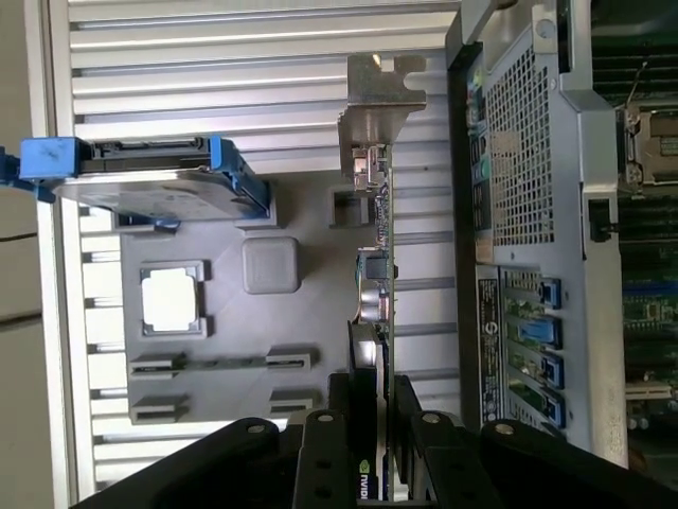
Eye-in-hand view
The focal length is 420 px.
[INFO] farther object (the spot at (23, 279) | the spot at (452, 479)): The spot at (23, 279)
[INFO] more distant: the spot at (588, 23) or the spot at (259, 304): The spot at (259, 304)
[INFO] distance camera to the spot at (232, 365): 35 cm
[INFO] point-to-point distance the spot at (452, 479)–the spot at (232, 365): 29 cm
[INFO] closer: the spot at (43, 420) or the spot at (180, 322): The spot at (180, 322)
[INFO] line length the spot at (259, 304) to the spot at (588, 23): 29 cm
